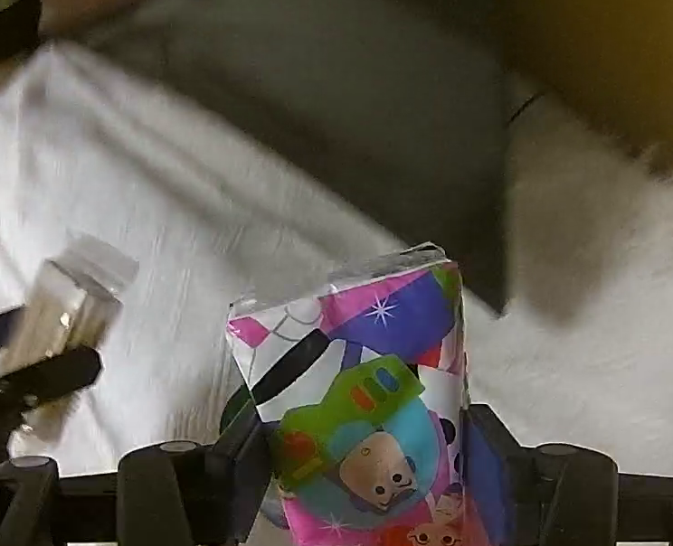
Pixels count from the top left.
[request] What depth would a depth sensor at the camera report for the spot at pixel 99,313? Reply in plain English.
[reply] Around 284 mm.
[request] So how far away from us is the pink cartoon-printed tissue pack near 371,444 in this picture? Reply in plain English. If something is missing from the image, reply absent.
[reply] Close to 126 mm.
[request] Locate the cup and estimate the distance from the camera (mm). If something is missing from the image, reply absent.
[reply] absent
